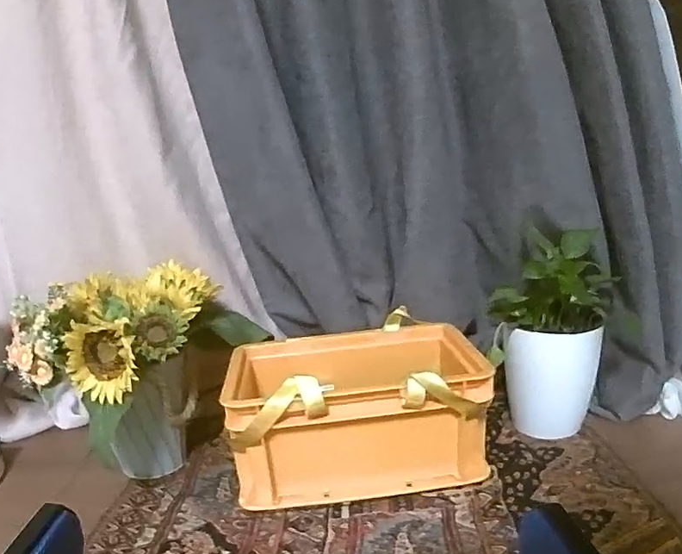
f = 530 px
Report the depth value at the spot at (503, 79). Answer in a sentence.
From the look of it, the spot at (503, 79) is 675 mm from the camera.
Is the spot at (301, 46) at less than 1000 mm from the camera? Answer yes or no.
yes
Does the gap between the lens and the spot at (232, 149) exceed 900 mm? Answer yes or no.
no
